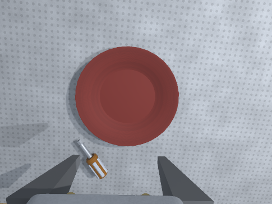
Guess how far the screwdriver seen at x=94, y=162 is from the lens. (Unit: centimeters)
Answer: 34 centimeters
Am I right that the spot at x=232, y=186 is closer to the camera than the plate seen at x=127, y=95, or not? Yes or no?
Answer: no
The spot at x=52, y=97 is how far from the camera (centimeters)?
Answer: 32 centimeters
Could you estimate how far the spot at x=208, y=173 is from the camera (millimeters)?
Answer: 388 millimeters
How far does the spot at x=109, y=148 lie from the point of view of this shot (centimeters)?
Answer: 36 centimeters
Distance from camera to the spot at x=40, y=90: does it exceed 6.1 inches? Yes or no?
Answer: yes
